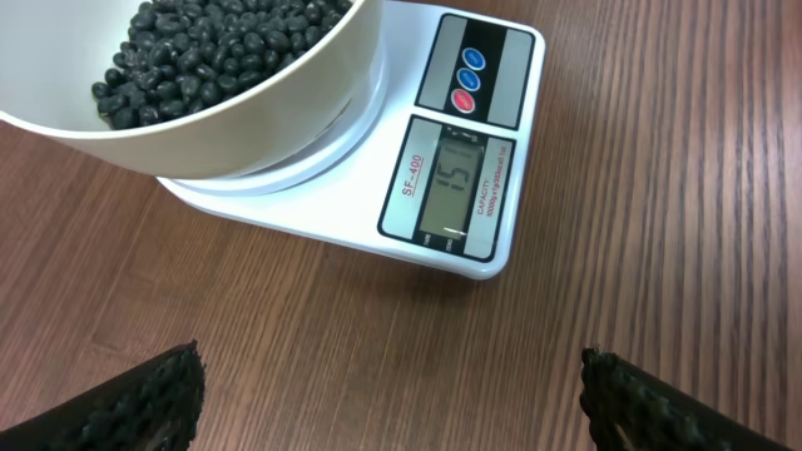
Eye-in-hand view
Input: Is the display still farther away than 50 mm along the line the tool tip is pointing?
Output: Yes
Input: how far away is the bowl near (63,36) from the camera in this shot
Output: Approximately 190 mm
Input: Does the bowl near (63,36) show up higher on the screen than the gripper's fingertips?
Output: Yes
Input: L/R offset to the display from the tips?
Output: Right by 21 mm
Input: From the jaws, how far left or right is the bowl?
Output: Left by 160 mm
